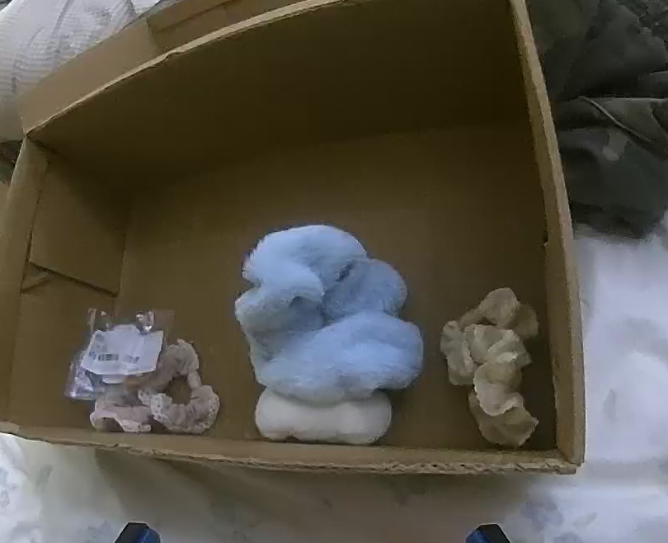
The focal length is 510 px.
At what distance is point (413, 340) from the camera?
0.217m

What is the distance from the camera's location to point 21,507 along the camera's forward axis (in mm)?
283

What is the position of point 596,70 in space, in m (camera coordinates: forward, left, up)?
(0.241, -0.142, 0.121)

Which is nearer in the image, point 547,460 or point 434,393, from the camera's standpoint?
point 547,460

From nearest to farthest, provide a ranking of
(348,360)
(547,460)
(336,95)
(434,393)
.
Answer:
(547,460) → (348,360) → (434,393) → (336,95)

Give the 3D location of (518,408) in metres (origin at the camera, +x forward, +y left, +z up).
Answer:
(0.189, -0.075, -0.052)

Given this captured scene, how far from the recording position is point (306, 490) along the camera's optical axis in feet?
0.730

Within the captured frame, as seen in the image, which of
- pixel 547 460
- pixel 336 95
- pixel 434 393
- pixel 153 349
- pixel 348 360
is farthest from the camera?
pixel 153 349

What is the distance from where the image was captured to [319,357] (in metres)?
0.208

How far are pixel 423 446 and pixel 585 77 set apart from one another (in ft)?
0.715

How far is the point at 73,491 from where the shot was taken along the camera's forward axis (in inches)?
10.71

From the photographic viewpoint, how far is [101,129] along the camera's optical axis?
278 millimetres

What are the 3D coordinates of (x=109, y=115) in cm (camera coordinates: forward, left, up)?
(26.6, 12.6, 9.7)

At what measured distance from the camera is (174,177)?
1.129 feet

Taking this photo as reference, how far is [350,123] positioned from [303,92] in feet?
0.124

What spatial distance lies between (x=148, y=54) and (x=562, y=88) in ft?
1.072

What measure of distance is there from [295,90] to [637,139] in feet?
0.582

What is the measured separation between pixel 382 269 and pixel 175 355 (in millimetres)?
138

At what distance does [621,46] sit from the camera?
0.766 ft

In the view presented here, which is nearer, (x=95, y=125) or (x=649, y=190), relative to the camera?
(x=649, y=190)

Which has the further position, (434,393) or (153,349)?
(153,349)

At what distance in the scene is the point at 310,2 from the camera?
0.691ft

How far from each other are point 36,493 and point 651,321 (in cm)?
39.5
